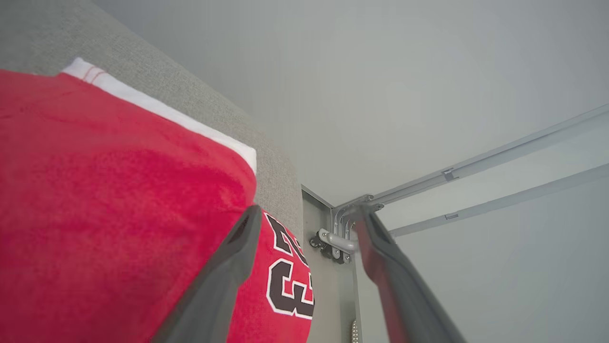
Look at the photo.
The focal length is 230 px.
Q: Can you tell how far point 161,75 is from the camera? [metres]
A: Close to 0.196 metres.
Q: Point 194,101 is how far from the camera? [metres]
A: I'd say 0.212 metres.
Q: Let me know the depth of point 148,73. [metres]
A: Approximately 0.187 metres.
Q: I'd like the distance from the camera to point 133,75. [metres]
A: Approximately 0.176 metres.
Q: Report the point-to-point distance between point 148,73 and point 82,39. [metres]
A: They're about 0.044 metres apart.
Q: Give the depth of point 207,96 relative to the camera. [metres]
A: 0.227 metres, roughly.
